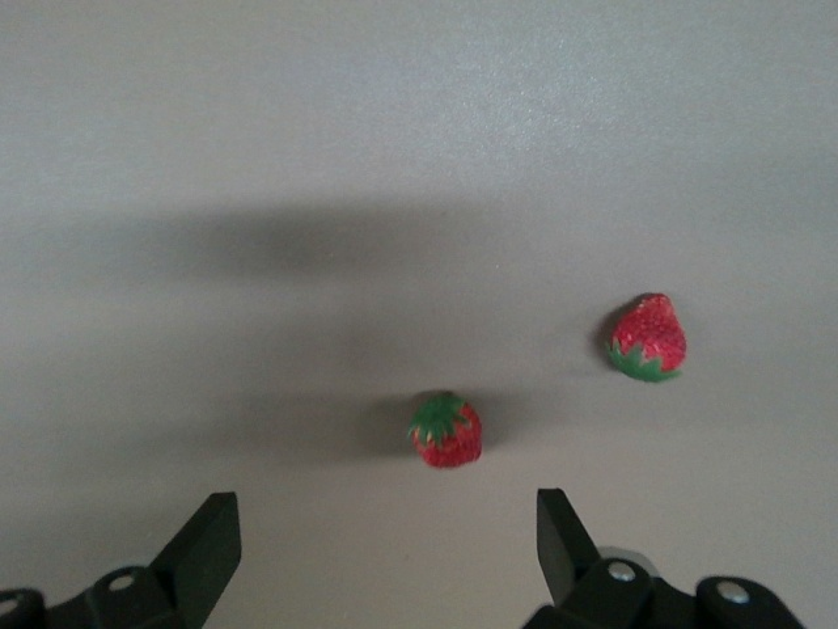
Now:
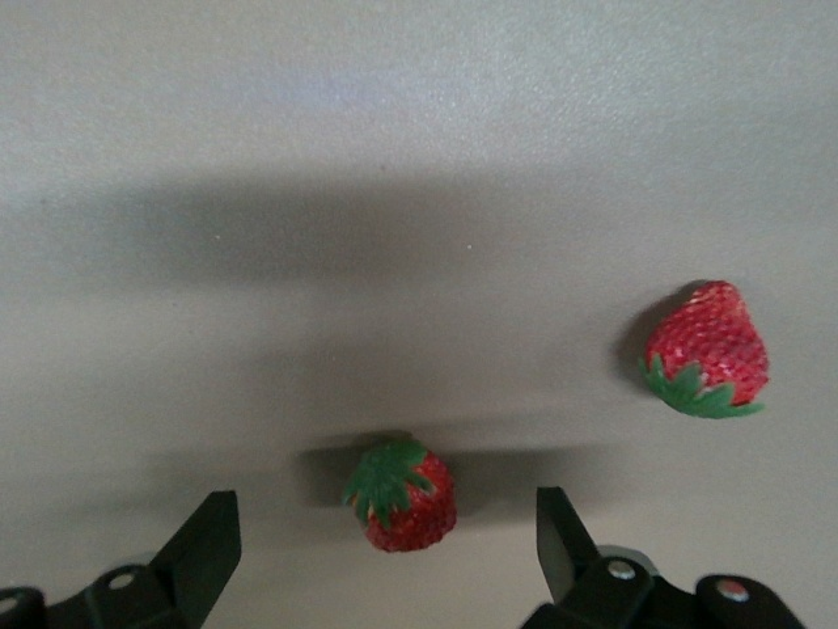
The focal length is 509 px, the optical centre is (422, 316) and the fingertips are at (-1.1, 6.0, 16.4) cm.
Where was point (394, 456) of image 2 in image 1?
[444, 403]
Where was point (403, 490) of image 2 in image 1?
[451, 424]
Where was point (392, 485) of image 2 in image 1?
[443, 421]
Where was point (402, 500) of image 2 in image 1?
[450, 431]
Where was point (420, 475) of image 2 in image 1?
[462, 415]
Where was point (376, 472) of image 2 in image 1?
[432, 412]
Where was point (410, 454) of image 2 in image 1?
[454, 402]
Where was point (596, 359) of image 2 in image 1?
[577, 343]
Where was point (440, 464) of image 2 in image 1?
[473, 411]
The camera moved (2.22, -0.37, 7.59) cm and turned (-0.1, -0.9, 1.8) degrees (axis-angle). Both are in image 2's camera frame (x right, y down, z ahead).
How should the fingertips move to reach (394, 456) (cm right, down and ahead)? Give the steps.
Same point in image 1: (444, 403)
Lens distortion: small
With the camera's turn undone = (444, 403) rotated by (0.1, 0.9, -1.8) degrees = (455, 401)
Disparity in x = 455 - 394 = 61 px
Pixels from centre = 455 - 422 = 33 px
Depth = (focal length × move right - pixels from centre × move ahead) / disparity = (509 × 2.22 - 33 × 7.59) / 61 = (1129.98 - 250.47) / 61 = 879.51 / 61 = 14.4 cm
Right of the camera = (x - centre x) × depth / focal length = (394 - 422) × 14.4 / 509 = -0.8 cm
Down from the camera = (y - centre y) × depth / focal length = (456 - 316) × 14.4 / 509 = 4.0 cm
Offset = (right, down, depth) - fingertips = (-0.8, 4.0, 14.4) - (-1.1, 6.0, 16.4) = (0.3, -2.0, -2.0) cm
Would closing now pinch that exact spot? no
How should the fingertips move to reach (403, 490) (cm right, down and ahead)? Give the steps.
Same point in image 1: (451, 424)
Lens distortion: small
With the camera's turn undone = (451, 424) rotated by (0.1, 0.9, -1.8) degrees = (462, 422)
Disparity in y = 422 - 490 = -68 px
Pixels from centre = 422 - 316 = 106 px
Depth = (focal length × move down - pixels from centre × move ahead) / disparity = (509 × (-0.37) - 106 × 7.59) / (-68) = (-188.33 - 804.54) / (-68) = -992.87 / (-68) = 14.6 cm
Right of the camera = (x - centre x) × depth / focal length = (403 - 422) × 14.6 / 509 = -0.5 cm
Down from the camera = (y - centre y) × depth / focal length = (490 - 316) × 14.6 / 509 = 5.0 cm
Offset = (right, down, depth) - fingertips = (-0.5, 5.0, 14.6) - (-1.1, 6.0, 16.4) = (0.6, -1.0, -1.8) cm
Would closing now pinch that exact spot? maybe
